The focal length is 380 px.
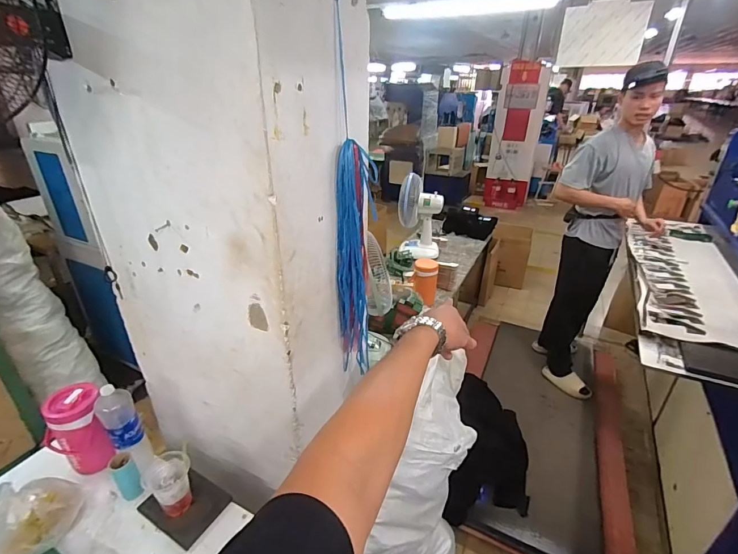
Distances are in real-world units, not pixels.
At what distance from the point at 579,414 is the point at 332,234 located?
6.309ft

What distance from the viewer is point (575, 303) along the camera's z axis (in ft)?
7.151

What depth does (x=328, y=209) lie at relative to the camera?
96.5 cm

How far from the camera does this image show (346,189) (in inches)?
38.07

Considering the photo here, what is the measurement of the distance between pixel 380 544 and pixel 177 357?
33.60 inches

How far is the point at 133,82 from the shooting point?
2.506 ft

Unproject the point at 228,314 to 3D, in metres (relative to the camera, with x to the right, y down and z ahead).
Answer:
(-0.362, 0.097, 0.966)

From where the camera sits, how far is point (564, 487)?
68.47 inches

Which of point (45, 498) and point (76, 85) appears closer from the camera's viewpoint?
point (76, 85)

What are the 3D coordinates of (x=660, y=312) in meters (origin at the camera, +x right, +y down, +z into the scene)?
(1.042, 0.128, 1.379)

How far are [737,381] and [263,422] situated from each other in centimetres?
141.3

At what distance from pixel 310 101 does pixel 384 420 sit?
68.4 cm

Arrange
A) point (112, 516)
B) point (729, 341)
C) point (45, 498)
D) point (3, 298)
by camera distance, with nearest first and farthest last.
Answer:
point (45, 498), point (112, 516), point (729, 341), point (3, 298)

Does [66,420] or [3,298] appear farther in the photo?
[3,298]

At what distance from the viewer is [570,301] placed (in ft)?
7.190

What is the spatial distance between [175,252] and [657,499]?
7.742 ft

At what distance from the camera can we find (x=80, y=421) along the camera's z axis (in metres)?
1.077

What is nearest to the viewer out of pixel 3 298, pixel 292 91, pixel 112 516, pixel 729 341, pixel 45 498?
pixel 292 91

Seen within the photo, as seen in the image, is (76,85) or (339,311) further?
(339,311)

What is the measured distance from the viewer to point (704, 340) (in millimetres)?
1234

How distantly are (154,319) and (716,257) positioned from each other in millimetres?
2377

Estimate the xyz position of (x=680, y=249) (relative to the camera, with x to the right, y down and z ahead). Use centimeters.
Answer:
(153.2, -13.5, 189.6)

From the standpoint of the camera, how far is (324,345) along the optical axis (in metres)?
1.092
